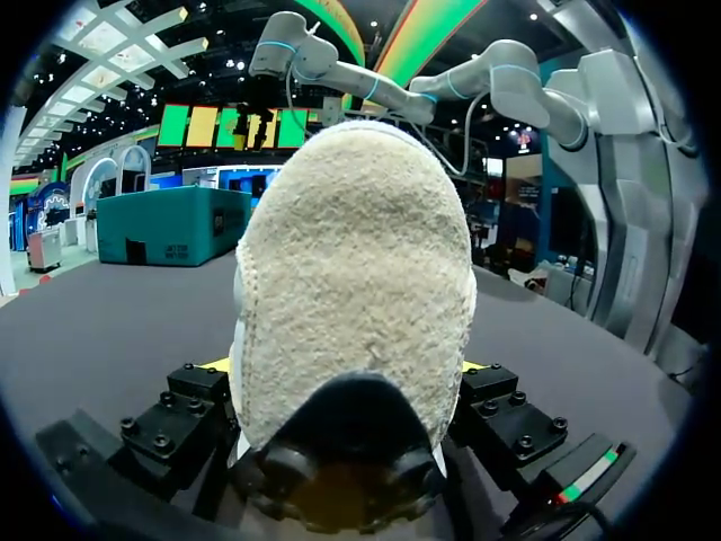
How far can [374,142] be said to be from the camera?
0.06m

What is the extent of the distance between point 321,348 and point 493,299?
34.0 cm

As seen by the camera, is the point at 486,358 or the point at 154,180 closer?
the point at 486,358

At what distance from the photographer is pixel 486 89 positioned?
1.291ft

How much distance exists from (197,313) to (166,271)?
200 mm

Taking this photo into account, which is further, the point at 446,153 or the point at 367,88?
the point at 446,153

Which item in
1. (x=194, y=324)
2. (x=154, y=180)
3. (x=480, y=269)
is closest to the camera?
(x=194, y=324)

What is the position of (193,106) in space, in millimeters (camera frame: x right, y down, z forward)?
(-3533, -3619, 3498)

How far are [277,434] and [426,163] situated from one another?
0.08 metres

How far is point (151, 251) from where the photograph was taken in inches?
12.82

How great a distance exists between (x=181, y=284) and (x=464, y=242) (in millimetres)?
344

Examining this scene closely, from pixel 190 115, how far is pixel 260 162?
223.2 centimetres

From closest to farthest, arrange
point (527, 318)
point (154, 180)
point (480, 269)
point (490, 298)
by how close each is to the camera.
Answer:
1. point (527, 318)
2. point (490, 298)
3. point (480, 269)
4. point (154, 180)

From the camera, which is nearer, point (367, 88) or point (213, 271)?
point (213, 271)

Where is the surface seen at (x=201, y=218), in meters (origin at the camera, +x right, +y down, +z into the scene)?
(-0.264, -0.088, 0.353)

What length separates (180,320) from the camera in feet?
0.61

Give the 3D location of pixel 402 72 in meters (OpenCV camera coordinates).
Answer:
(1.135, -4.316, 3.845)

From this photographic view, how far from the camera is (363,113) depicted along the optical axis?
6.699ft

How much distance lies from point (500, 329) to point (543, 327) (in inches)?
2.90

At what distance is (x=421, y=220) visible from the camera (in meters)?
0.06

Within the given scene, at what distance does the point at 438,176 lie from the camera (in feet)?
0.20

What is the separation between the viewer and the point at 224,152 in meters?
4.30

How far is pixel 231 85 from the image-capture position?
11.192ft
